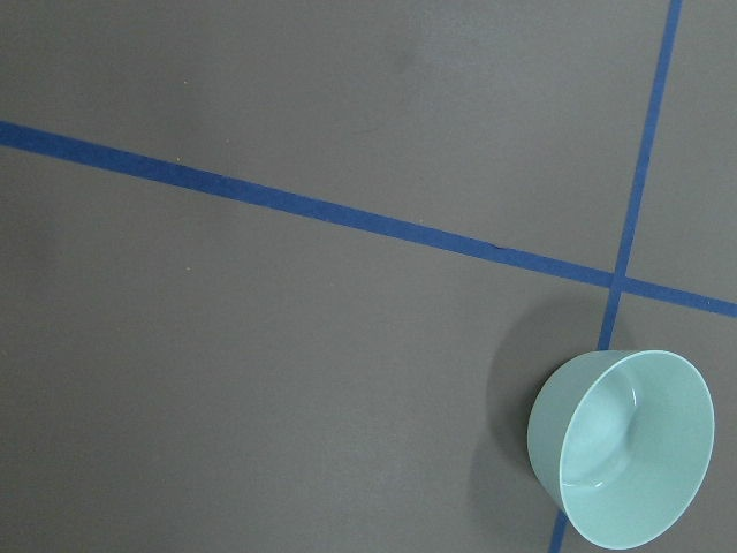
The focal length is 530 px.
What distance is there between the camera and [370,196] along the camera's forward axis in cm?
28.1

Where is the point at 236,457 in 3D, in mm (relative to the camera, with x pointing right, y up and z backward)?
(-67, -91, -272)

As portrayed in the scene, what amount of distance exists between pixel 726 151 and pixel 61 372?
0.426 meters

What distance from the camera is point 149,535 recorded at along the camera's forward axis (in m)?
0.261

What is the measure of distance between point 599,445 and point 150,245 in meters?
0.300

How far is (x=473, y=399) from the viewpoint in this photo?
1.040ft

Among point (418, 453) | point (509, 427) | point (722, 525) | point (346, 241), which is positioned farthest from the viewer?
point (722, 525)

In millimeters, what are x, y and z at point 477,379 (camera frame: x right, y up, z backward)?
(64, -60, -316)

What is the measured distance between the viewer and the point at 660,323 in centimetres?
36.2

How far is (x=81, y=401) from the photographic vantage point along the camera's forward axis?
244 millimetres

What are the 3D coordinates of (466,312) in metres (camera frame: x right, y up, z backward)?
(0.057, -0.020, -0.309)

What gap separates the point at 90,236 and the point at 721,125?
0.395 m

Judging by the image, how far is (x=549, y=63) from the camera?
0.310m

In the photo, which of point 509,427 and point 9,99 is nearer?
point 9,99

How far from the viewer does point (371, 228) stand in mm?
283

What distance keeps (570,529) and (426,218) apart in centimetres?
23.2

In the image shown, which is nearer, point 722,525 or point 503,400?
point 503,400

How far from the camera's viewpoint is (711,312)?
0.379 meters

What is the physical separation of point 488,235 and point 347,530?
7.26 inches

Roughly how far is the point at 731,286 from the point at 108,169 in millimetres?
408

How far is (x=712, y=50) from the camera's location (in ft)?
1.159

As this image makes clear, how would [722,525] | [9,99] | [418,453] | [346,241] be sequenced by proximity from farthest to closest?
1. [722,525]
2. [418,453]
3. [346,241]
4. [9,99]
